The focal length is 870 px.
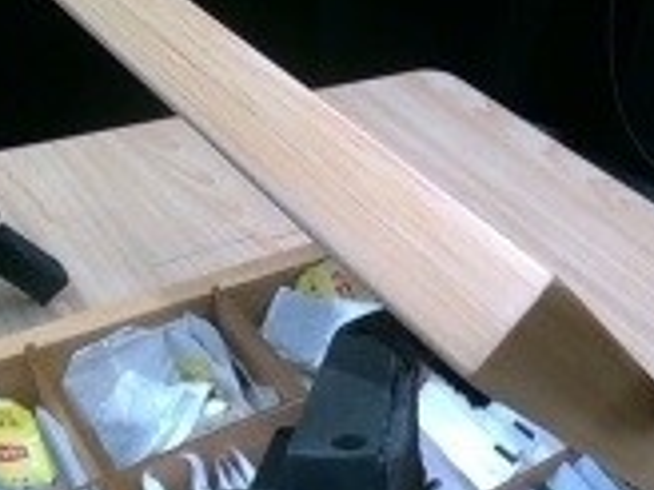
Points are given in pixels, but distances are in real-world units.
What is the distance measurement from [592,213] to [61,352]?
351mm

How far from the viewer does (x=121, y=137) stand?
60.2cm

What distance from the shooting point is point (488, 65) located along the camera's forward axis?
170.8 centimetres

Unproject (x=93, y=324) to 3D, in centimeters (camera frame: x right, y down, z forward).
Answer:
(-8.1, 2.9, 32.7)

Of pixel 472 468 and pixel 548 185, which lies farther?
pixel 548 185

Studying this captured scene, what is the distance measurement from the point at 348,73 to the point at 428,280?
1559 millimetres

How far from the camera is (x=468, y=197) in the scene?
1.828ft

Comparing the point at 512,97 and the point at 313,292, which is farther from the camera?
the point at 512,97

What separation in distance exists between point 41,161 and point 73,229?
82mm

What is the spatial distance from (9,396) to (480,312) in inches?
10.67

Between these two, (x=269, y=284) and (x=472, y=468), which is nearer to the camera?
(x=472, y=468)

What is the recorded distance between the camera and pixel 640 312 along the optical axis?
0.463 meters

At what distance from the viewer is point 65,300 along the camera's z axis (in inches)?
18.07

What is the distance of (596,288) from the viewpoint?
1.578 ft

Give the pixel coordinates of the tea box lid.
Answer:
(313,161)

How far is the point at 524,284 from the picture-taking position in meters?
0.077

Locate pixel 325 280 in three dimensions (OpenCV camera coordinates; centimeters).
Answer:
(0.1, 1.5, 36.7)

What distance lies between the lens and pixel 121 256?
48.9 cm
